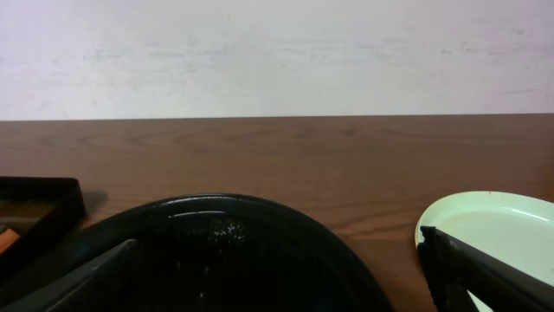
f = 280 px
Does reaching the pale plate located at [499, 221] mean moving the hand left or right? Right, judging by the image.
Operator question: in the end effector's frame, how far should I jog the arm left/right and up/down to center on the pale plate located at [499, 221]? It's 25.2 cm to the right and 12.7 cm down in the gripper's frame.
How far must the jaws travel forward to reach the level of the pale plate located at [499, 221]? Something like 18.4 cm.
